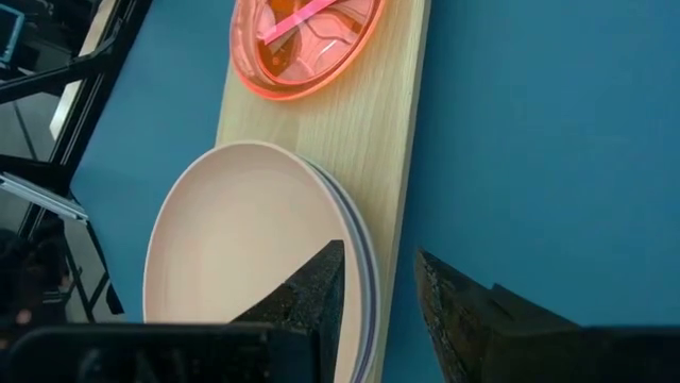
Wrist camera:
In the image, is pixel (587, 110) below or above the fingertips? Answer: above
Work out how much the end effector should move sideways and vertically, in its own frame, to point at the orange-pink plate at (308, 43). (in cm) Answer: 3.6 cm to the left, 7.2 cm up
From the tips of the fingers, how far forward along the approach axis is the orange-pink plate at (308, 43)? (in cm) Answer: 20.2 cm
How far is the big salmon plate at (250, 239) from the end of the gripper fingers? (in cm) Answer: 16.3 cm
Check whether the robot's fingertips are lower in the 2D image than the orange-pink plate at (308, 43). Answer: yes
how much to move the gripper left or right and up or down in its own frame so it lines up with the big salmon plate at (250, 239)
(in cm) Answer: 7.7 cm to the left, 6.4 cm down
